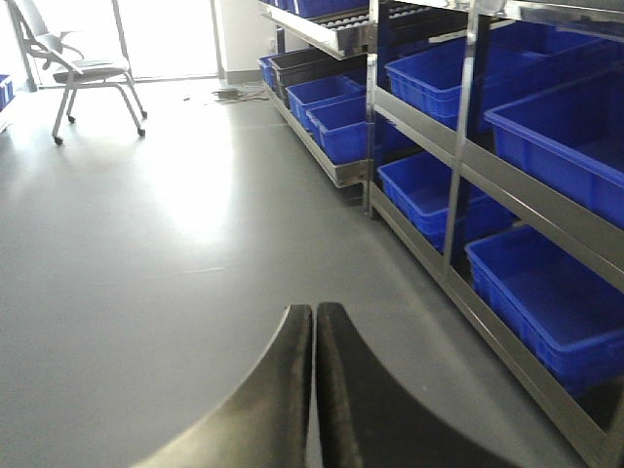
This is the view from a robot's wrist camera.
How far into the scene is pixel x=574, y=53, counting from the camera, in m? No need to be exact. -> Depth: 1.3m.
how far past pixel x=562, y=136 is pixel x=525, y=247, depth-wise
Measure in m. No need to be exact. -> Pixel x=525, y=247 sits 0.2m further back.
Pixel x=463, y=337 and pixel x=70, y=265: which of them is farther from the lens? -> Pixel x=70, y=265 is more distant.
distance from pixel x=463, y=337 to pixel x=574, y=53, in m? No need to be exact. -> They're about 0.8m apart.
